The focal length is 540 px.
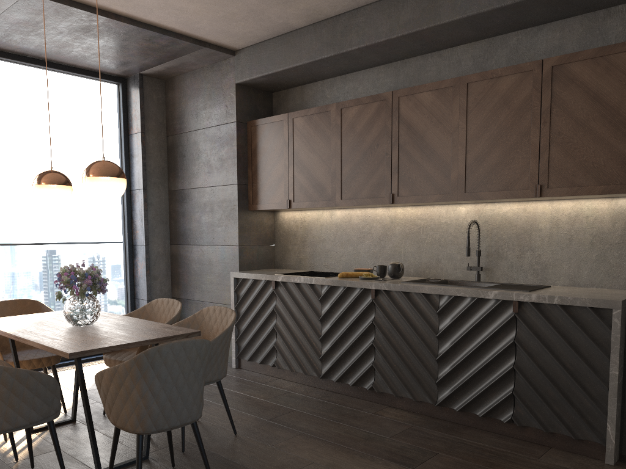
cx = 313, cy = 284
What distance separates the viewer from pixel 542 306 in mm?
3312

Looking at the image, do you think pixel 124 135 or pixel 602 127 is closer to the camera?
pixel 602 127

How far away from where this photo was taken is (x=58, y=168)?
5.41 metres

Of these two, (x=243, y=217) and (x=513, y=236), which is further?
(x=243, y=217)

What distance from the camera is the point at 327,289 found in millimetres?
4432

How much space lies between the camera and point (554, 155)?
11.2ft

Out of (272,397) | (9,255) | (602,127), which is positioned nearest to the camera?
(602,127)

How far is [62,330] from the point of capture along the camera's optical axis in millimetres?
3207

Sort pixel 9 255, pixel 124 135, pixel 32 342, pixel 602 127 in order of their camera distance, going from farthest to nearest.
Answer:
pixel 124 135
pixel 9 255
pixel 602 127
pixel 32 342

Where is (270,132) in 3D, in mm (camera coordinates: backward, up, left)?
(-5094, 1427, 401)

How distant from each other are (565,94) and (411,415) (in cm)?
237

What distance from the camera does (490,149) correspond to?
3.68 metres

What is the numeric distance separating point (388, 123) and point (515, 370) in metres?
2.08

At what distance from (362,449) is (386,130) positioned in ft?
7.91

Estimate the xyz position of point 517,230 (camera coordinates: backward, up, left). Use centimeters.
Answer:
(-394, 39, -149)

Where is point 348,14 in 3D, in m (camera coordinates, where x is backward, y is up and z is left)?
(-4.21, 2.11, -0.28)

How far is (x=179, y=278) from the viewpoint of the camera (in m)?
6.04

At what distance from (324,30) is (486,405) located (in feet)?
10.4

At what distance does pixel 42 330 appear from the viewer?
3.19 m

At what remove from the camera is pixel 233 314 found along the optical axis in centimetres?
356

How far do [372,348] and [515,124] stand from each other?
1.89 meters

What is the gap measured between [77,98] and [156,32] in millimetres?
1491
